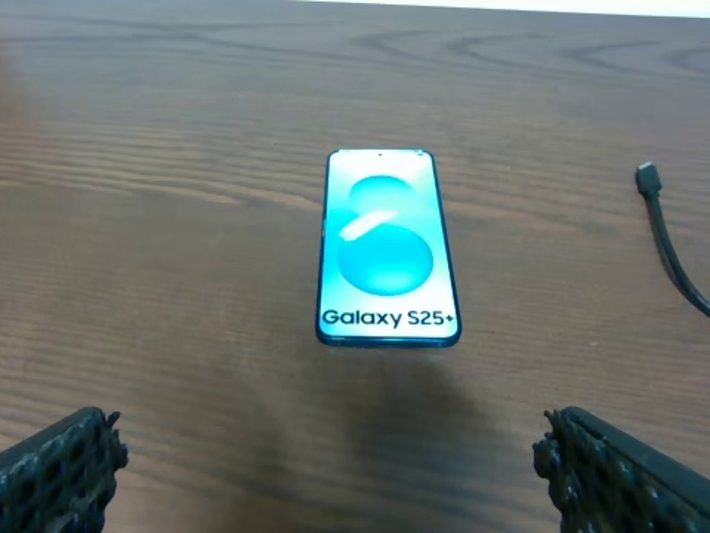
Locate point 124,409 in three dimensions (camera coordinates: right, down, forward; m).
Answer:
(-0.110, 0.068, 0.222)

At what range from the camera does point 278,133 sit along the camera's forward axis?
14.69 inches

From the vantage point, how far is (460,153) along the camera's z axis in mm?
363

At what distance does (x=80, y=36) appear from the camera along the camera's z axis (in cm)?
48.3

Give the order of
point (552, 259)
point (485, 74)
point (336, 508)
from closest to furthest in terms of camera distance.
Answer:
point (336, 508), point (552, 259), point (485, 74)

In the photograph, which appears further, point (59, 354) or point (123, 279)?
point (123, 279)

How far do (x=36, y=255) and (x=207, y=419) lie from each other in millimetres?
162

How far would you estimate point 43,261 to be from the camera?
0.280 metres

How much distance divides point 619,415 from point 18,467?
241mm

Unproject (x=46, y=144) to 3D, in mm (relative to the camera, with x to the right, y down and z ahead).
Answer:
(-241, -96, 359)

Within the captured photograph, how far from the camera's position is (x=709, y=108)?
41.3 cm

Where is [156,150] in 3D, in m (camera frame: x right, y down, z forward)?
(-0.152, -0.088, 0.356)

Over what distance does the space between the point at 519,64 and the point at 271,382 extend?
383 mm

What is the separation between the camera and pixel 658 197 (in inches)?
13.20

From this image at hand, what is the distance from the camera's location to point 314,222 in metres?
0.309

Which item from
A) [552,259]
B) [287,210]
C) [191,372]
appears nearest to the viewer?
[191,372]

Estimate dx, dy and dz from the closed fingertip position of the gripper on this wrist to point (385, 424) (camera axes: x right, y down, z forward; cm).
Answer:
(2.1, 3.9, 12.9)

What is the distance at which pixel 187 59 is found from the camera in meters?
0.452

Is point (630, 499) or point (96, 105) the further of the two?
point (96, 105)

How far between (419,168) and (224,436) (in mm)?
211

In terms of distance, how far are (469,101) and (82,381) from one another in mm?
353

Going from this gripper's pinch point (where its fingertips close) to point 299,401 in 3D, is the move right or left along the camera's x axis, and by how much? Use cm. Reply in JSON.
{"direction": "left", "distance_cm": 2.0}

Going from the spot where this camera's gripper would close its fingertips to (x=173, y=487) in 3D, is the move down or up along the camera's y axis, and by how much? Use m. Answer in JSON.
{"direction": "down", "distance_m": 0.061}

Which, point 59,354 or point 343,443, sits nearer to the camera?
point 343,443

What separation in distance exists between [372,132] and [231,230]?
14.4cm

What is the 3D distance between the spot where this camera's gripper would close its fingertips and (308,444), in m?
0.131

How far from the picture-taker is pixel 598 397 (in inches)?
9.34
